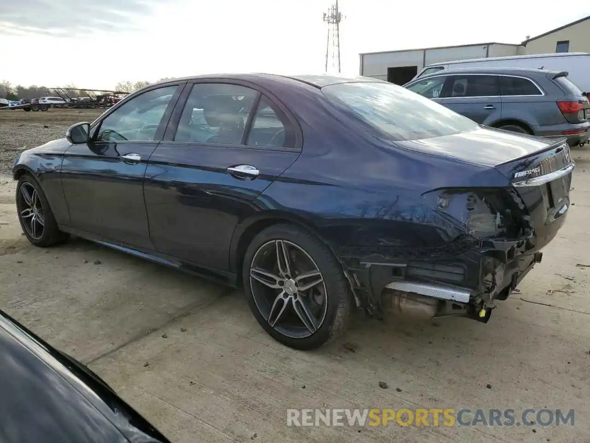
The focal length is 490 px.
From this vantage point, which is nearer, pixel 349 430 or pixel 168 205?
pixel 349 430

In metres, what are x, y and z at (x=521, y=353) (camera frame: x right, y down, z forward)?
(1.36, 0.80, 2.94)

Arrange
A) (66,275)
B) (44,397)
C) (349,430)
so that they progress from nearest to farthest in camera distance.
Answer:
(44,397) < (349,430) < (66,275)

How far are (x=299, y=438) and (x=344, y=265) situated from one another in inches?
35.4

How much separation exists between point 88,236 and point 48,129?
705 inches

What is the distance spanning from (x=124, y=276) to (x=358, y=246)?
2455 mm

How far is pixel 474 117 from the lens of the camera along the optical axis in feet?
30.3

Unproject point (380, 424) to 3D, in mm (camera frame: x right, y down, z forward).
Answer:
(416, 991, 2389)

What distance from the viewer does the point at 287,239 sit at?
112 inches

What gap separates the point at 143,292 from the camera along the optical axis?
12.8 feet

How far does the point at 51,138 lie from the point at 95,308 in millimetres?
14220

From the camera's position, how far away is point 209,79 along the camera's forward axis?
138 inches

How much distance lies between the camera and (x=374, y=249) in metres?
2.55

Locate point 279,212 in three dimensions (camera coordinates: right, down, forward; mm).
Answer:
(-90, -49, 2832)

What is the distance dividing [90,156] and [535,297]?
12.2 ft

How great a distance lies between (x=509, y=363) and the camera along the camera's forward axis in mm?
2848

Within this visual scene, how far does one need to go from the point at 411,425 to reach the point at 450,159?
4.32 feet

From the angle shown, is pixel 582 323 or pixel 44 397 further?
pixel 582 323

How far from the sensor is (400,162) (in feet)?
8.24

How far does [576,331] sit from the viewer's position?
3174 mm

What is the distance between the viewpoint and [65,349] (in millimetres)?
3070

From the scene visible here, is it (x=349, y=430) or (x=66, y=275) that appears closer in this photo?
(x=349, y=430)

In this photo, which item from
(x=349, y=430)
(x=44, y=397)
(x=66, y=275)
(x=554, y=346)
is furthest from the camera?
(x=66, y=275)
